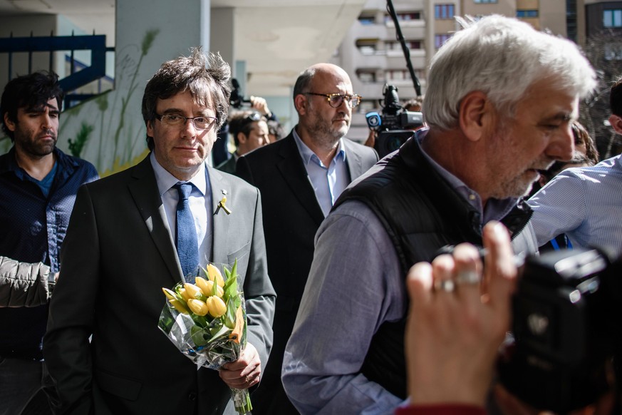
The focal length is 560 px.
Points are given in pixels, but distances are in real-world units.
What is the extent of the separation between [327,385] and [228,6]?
782 centimetres

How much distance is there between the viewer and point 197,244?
2.39 metres

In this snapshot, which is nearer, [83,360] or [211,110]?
[83,360]

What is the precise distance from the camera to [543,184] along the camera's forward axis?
4.06 meters

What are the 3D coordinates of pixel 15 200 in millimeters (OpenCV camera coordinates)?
(-1578, -36, 2982)

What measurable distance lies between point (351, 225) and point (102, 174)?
4305 mm

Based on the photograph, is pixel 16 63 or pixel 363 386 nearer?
pixel 363 386

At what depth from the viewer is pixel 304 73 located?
13.6 feet

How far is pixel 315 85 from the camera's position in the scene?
4.04 meters

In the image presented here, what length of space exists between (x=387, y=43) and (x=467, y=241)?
65559 millimetres

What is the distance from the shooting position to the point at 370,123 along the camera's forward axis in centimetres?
390

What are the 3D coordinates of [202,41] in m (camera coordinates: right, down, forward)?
(-0.98, -1.50, 5.06)

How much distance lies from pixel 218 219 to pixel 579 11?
1888 inches

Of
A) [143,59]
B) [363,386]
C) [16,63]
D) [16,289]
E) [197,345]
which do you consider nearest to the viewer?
[363,386]

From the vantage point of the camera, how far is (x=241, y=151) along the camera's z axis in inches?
242

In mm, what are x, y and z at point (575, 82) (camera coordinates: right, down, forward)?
(686, -325, 1451)

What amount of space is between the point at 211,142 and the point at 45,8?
247 inches

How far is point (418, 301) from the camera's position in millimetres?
865

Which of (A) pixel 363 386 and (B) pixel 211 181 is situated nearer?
(A) pixel 363 386

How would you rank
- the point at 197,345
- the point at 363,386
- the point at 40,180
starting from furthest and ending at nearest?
the point at 40,180, the point at 197,345, the point at 363,386

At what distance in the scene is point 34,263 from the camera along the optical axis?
2734 millimetres

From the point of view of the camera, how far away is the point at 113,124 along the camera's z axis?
5.20 meters

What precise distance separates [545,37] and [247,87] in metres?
14.1
